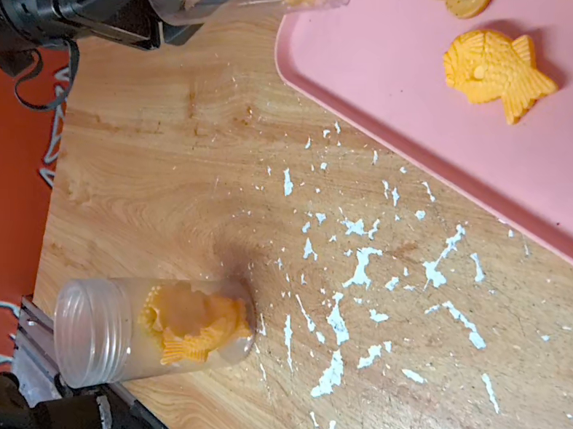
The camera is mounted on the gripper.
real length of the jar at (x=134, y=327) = 13.8 centimetres.
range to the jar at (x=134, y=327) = 31.2 centimetres.
